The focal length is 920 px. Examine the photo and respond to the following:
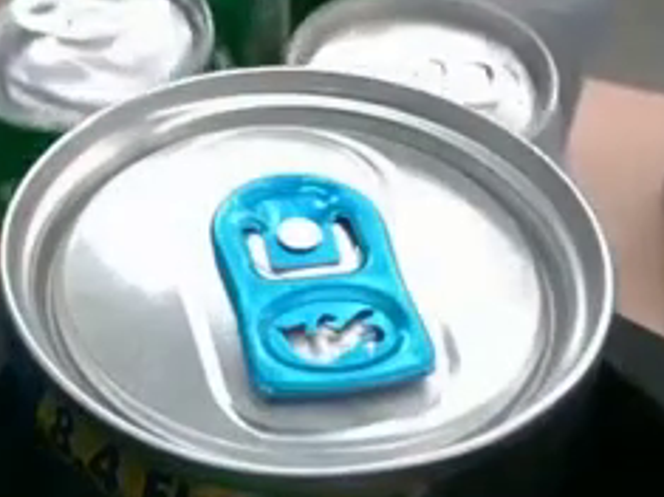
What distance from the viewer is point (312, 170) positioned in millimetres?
89

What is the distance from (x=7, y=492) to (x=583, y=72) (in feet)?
0.704

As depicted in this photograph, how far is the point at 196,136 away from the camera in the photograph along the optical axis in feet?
0.301

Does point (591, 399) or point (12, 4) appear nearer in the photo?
point (591, 399)

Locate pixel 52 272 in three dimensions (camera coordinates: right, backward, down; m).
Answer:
(-0.025, -0.079, 0.002)

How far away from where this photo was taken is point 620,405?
8.2 cm

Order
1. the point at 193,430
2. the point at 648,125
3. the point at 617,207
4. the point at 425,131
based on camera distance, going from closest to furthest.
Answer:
1. the point at 193,430
2. the point at 425,131
3. the point at 617,207
4. the point at 648,125

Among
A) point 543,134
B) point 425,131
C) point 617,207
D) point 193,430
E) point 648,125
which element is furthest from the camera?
point 648,125

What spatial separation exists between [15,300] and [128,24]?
0.416 feet

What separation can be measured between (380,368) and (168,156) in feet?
0.103

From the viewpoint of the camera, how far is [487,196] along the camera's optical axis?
90 millimetres

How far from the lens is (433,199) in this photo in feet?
0.292

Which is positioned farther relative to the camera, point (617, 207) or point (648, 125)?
point (648, 125)

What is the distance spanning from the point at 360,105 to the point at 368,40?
10.3 centimetres

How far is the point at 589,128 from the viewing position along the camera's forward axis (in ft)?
1.160

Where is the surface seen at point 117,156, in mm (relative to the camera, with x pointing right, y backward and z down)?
(-21, -87, -9)

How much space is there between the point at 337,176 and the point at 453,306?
18 millimetres

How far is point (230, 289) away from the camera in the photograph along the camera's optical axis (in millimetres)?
78

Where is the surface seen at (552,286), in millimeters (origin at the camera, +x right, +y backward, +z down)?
(19, -84, 3)

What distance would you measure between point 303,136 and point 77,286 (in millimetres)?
28

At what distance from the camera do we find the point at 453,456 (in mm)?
70

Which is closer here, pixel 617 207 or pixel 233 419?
pixel 233 419

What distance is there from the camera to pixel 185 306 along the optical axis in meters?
0.077
